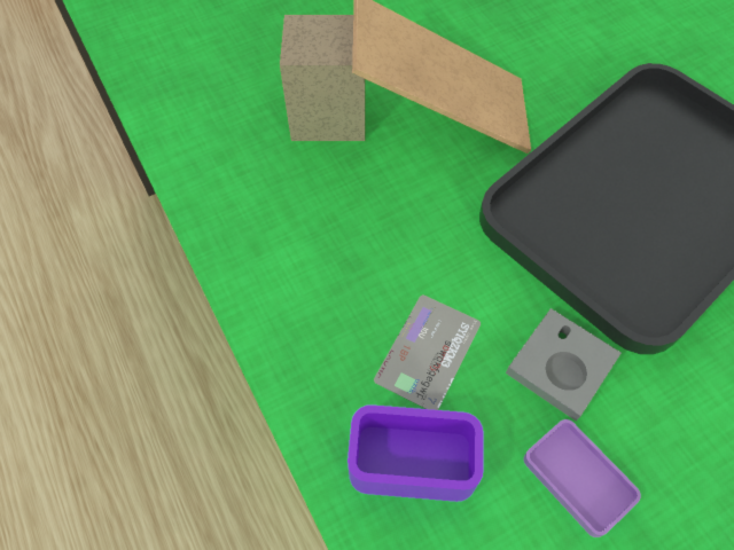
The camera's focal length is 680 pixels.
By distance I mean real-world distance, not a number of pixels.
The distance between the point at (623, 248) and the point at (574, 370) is 125mm.
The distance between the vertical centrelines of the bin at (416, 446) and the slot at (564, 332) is 154mm.
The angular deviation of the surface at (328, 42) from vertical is 90 degrees.
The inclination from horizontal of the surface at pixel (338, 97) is 90 degrees.
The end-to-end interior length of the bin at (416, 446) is 79mm.
